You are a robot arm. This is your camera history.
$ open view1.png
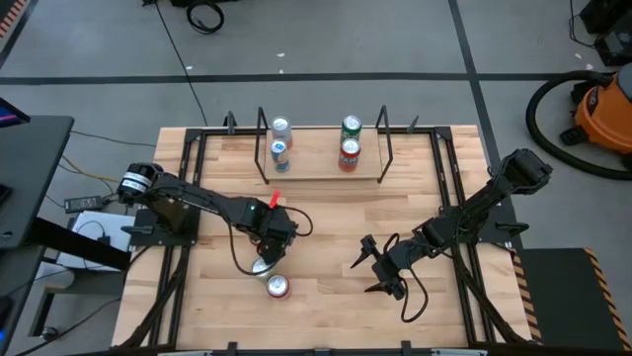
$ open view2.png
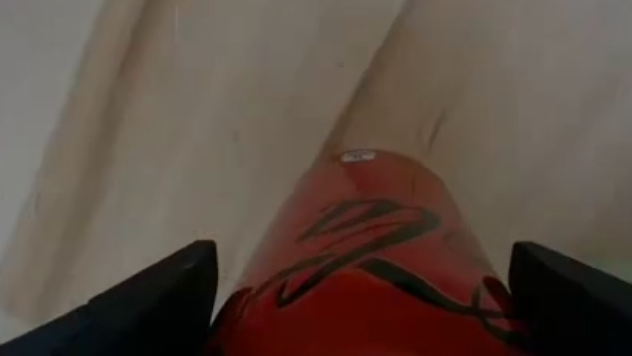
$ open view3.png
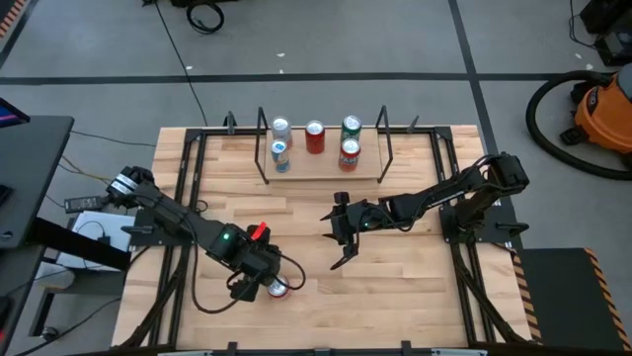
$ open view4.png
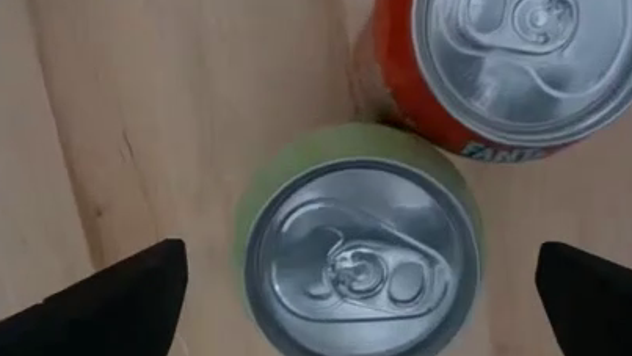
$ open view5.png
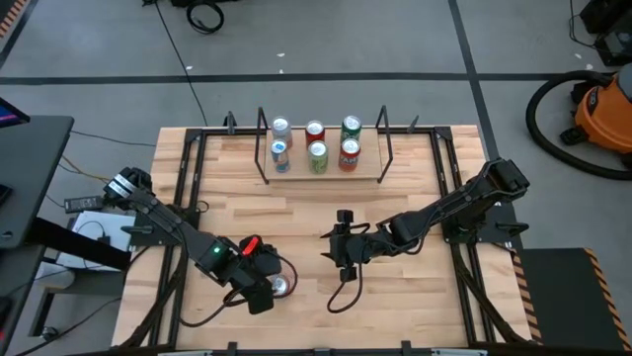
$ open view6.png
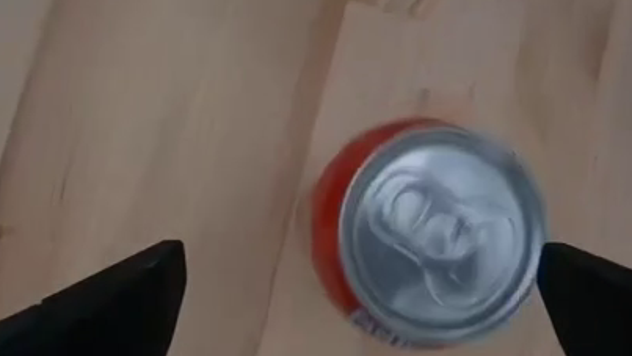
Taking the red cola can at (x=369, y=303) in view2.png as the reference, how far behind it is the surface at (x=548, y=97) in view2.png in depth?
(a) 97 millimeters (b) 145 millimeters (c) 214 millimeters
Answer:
a
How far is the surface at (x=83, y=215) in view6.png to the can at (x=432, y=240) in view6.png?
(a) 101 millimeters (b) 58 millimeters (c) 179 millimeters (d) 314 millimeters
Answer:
c
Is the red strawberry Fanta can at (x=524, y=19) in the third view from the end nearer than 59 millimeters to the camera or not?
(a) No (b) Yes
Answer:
a
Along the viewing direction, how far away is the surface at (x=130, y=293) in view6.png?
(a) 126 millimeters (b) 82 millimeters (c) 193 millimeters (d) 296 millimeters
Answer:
b
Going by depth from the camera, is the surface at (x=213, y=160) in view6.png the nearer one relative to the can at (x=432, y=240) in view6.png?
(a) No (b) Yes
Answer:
a
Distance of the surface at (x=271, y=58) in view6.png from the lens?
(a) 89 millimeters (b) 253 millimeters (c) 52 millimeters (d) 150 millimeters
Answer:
b
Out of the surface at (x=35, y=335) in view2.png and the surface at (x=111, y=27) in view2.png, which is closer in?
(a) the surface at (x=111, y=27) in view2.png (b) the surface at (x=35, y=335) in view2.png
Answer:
b
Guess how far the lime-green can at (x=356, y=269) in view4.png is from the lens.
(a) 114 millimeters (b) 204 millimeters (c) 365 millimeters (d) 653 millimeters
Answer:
a
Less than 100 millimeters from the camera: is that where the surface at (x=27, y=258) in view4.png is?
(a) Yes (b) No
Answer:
b
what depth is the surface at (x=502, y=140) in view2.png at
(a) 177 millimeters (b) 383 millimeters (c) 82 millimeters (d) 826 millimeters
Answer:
a
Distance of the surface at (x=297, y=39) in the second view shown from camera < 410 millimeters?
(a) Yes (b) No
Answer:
a
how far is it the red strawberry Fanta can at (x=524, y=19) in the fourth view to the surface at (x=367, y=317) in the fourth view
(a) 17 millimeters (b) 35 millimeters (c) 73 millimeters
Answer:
c
